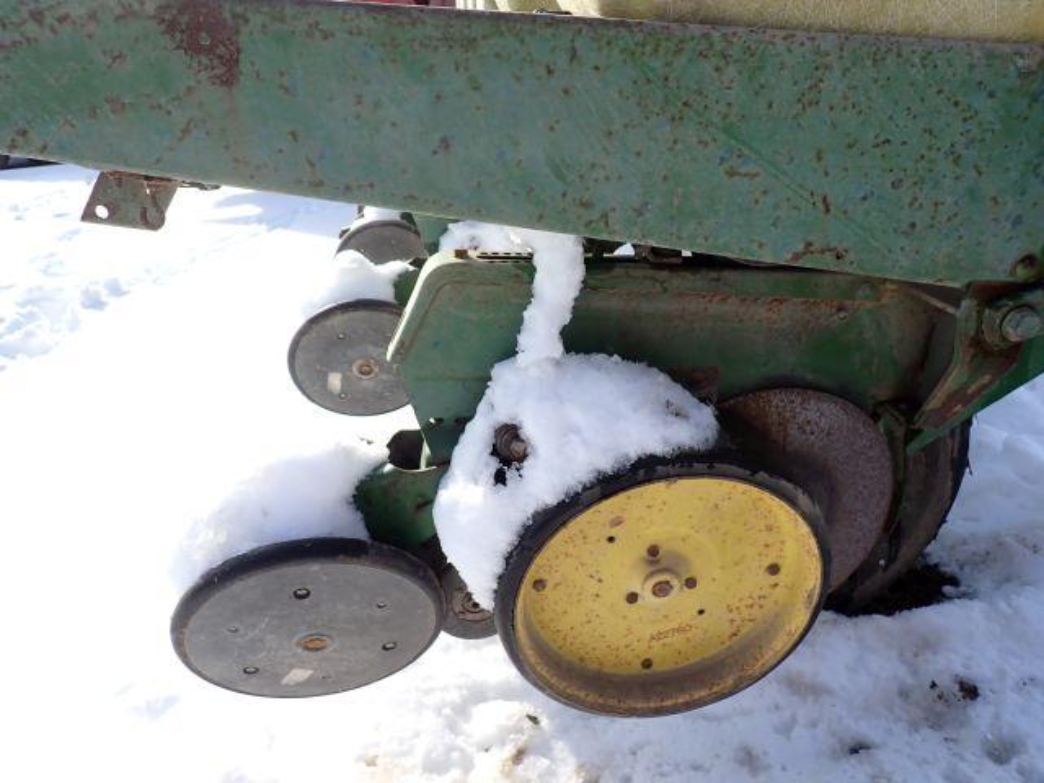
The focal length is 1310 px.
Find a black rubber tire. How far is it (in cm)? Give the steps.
Position in the image: (909, 519)
Edges: (849, 614), (969, 421)
Size in pixels = √((969 − 849)² + (614 − 421)²) = 227 px
Physical size ≈ 30.4 cm
Depth = focal length × physical size ÷ size in pixels = 1310 × 30.4 ÷ 227 = 175.4 cm
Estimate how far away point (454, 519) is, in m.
1.446
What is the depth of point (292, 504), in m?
1.562
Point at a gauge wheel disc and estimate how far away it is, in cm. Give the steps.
Position in the image: (663, 589)
Edges: (503, 638), (822, 540)
Size in pixels = √((822 − 503)² + (638 − 540)²) = 334 px
Physical size ≈ 38.7 cm
Depth = focal length × physical size ÷ size in pixels = 1310 × 38.7 ÷ 334 = 151.8 cm
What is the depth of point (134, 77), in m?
1.188
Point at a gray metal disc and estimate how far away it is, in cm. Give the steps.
Position in the image: (309, 617)
Edges: (172, 637), (442, 601)
Size in pixels = √((442 − 172)² + (637 − 601)²) = 272 px
Physical size ≈ 32.4 cm
Depth = focal length × physical size ÷ size in pixels = 1310 × 32.4 ÷ 272 = 156.0 cm
